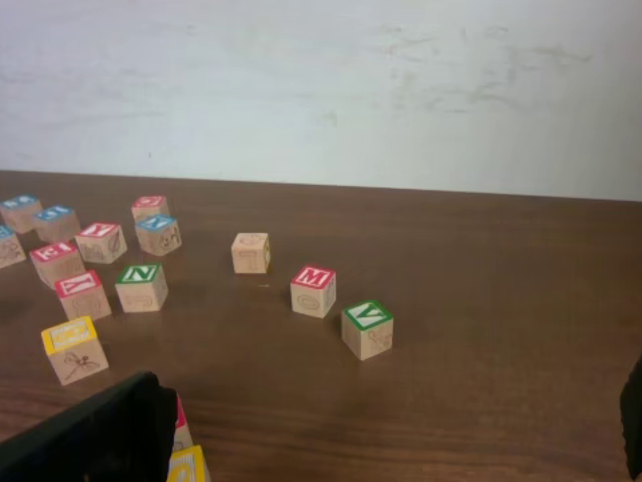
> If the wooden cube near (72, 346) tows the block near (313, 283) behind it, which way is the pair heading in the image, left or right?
Left
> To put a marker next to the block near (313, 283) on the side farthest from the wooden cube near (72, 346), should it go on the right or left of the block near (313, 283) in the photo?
Right
